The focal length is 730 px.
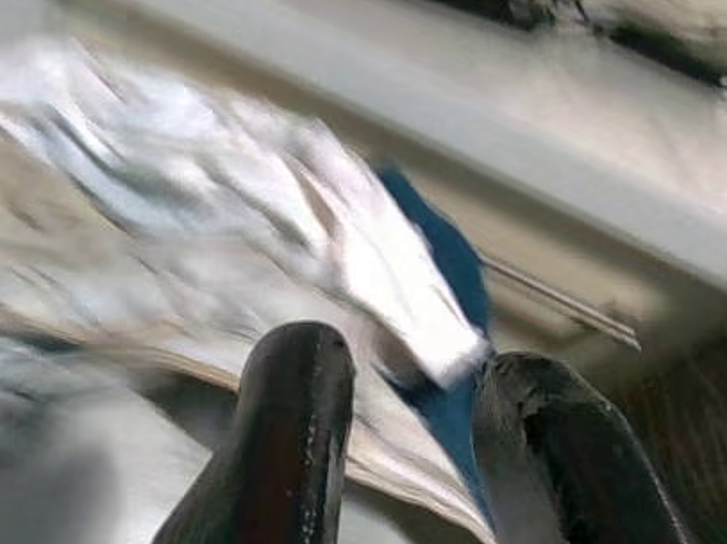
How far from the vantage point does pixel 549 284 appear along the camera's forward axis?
17.97 inches

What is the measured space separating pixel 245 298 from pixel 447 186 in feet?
0.687

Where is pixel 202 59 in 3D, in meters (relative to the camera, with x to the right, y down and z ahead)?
(-0.104, -0.137, 0.470)

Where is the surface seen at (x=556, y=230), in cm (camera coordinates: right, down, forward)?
(11.7, -2.5, 44.2)

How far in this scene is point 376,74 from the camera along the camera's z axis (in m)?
0.438

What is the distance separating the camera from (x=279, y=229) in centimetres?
30.1

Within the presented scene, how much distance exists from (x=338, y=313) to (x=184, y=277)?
2.46 inches

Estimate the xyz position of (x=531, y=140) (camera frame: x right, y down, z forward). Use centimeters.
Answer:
(9.8, -7.7, 42.6)

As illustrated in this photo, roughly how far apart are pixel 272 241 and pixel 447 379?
92 mm

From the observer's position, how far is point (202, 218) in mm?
301

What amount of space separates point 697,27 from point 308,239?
0.721m

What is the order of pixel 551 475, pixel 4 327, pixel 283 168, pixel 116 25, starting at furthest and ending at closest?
pixel 116 25, pixel 283 168, pixel 4 327, pixel 551 475

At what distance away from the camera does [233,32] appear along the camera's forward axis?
17.91 inches

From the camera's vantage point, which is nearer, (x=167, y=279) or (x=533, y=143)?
(x=167, y=279)

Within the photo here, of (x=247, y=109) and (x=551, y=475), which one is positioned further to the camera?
(x=247, y=109)

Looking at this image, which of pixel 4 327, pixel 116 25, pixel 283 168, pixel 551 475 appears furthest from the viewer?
pixel 116 25

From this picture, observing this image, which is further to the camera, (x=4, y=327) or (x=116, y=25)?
(x=116, y=25)

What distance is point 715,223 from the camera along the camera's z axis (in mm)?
410

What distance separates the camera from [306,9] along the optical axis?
1.560 feet

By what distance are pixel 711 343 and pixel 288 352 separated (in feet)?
1.342

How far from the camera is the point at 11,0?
0.453m

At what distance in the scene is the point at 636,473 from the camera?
2.64 inches

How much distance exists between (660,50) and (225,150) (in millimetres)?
651
